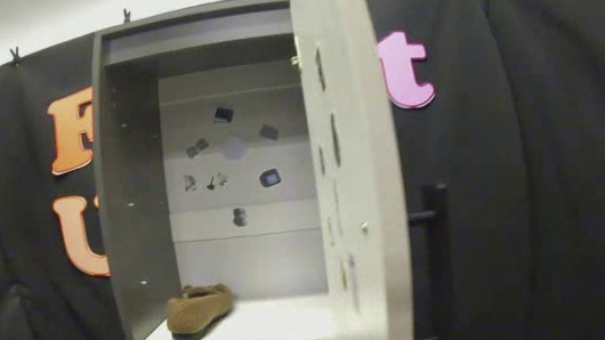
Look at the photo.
How far off is the brown shoe at pixel <199, 308> from whoever took this picture? Give it in cm. Round it. -> 54
Depth check: is the point at <502, 195> in front of the white shelf at pixel <280, 323> from the camera's point of view? -> nope
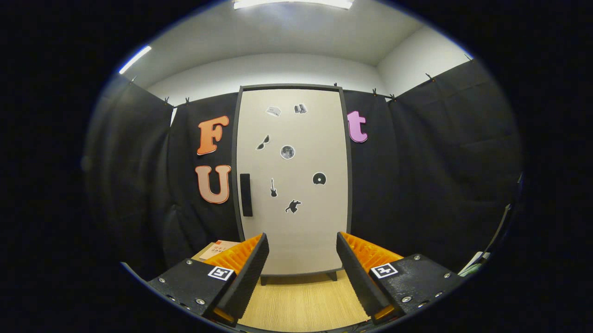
How far off is the cardboard box at pixel <217, 248> from whoever took this picture? Give it in cm. Round it. -> 61
Depth check: is the black cloth wall at pixel <417, 175> in front of the shoe cabinet door at pixel <296, 185> from the camera's point of view? -> nope
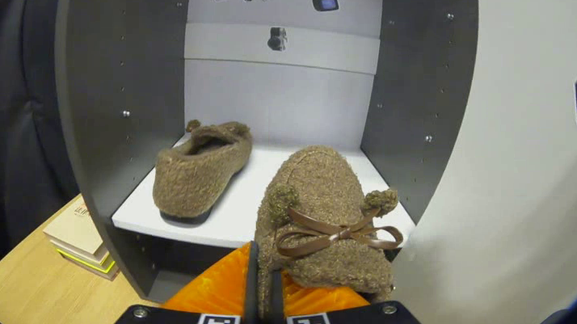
How far off is the point at <203, 75> from whoever took this picture? Give it in cm. Round it. -> 42
Depth check: is the white shelf at pixel <239, 210> in front of the point at <465, 202> from the camera's point of view? -> nope
